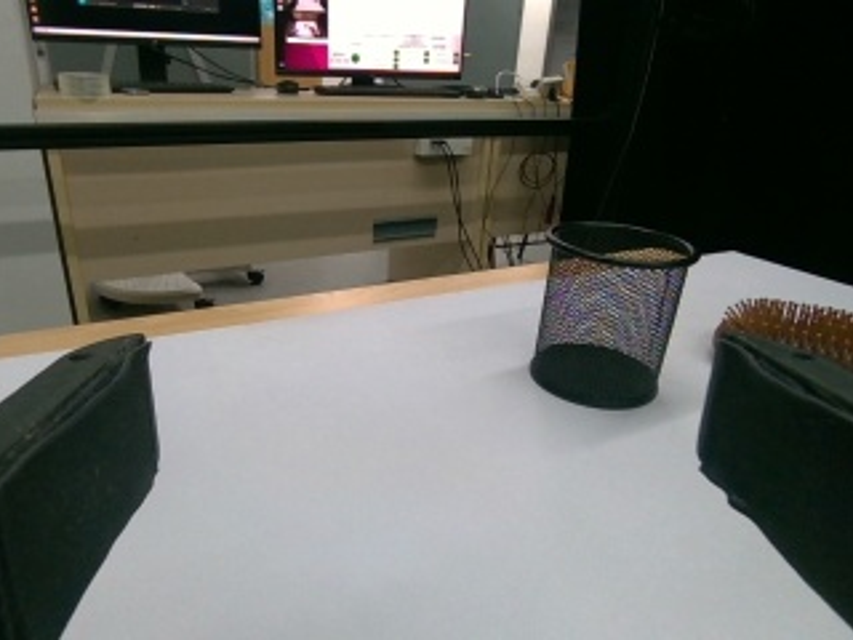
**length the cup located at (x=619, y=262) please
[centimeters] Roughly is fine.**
13 cm

